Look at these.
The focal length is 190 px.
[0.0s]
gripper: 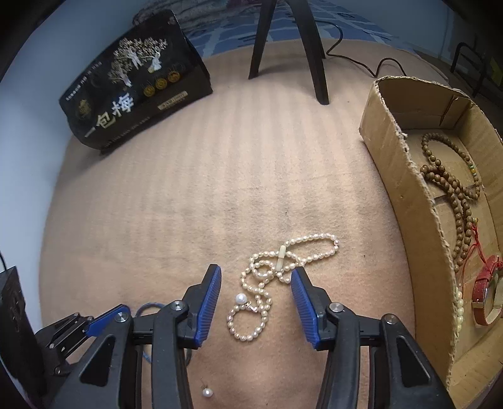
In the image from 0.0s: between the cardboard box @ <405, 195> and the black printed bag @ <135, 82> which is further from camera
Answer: Looking at the cardboard box @ <405, 195> and the black printed bag @ <135, 82>, the one further back is the black printed bag.
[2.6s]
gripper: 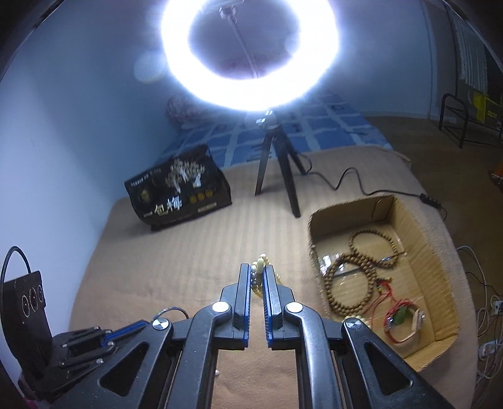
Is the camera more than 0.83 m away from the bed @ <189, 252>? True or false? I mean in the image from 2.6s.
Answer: False
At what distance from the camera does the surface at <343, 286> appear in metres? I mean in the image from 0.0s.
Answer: The surface at <343, 286> appears at a camera distance of 0.121 m.
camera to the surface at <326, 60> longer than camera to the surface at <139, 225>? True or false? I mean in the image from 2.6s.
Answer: False
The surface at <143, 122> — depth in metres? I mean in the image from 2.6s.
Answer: From where the picture was taken, the surface at <143, 122> is about 0.787 m away.
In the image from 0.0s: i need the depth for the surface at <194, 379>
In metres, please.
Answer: The z-distance from the camera to the surface at <194, 379> is 0.120 m.
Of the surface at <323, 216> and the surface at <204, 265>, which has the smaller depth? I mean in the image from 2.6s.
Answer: Comparing the surface at <323, 216> with the surface at <204, 265>, the nearer to the camera is the surface at <323, 216>.
